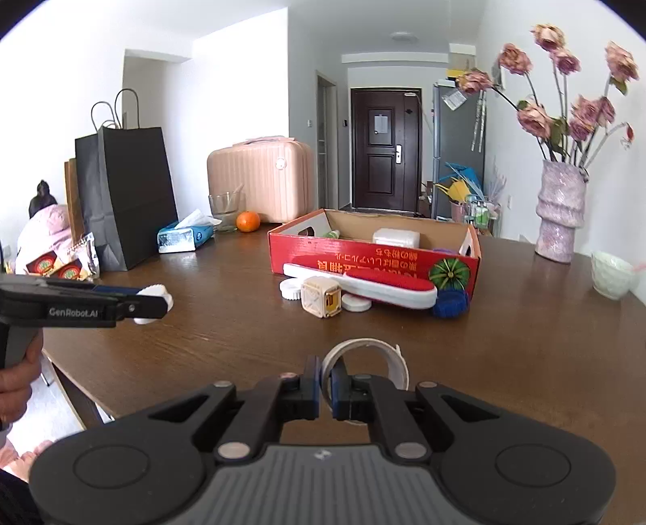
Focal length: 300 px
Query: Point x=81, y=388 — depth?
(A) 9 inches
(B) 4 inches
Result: A
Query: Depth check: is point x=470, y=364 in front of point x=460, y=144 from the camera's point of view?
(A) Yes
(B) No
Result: A
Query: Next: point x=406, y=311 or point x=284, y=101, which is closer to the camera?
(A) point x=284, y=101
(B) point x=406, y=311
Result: B
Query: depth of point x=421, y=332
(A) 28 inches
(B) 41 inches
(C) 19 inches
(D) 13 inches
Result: D
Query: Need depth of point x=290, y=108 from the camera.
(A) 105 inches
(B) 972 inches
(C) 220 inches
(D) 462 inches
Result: A
